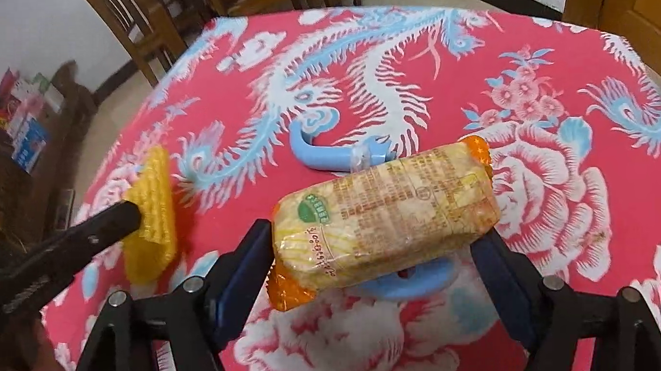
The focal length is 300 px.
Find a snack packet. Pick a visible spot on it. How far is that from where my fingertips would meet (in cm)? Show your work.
Where the fingertips would meet: at (377, 226), depth: about 12.9 cm
Snack packet: at (394, 216), depth: about 10.4 cm
Forward = object depth - fingertip depth = 10.4 - 12.9 = -2.5 cm
Right of the fingertips: about 0.6 cm
Down from the fingertips: about -1.1 cm
Distance = sqrt(forward^2 + right^2 + down^2) = sqrt((-2.5)^2 + 0.6^2 + (-1.1)^2) = 2.8 cm
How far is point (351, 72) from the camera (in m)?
0.250
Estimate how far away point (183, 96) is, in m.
0.287
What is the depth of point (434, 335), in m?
0.118
